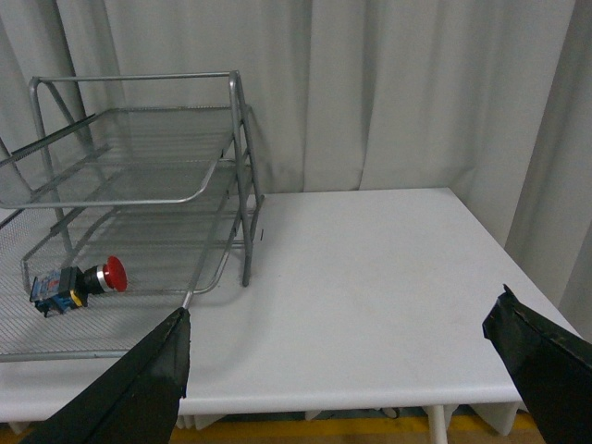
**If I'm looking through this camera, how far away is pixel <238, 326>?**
Approximately 448 mm.

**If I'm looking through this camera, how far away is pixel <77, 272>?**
Approximately 360 mm.

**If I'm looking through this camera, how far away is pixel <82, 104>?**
Approximately 643 mm.

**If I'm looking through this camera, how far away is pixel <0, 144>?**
Approximately 678 mm.

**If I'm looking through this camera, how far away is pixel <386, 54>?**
Approximately 601 mm.

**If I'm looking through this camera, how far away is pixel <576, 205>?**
Approximately 668 mm.

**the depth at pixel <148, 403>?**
Approximately 76 mm.

